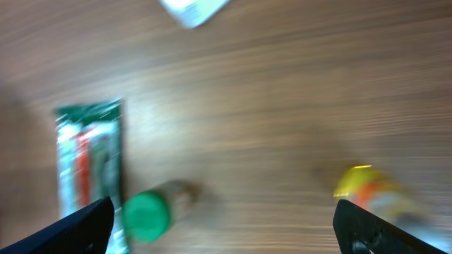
Find which of the package at [88, 123] and the green lid is closer to the robot's fingertips.
Answer: the green lid
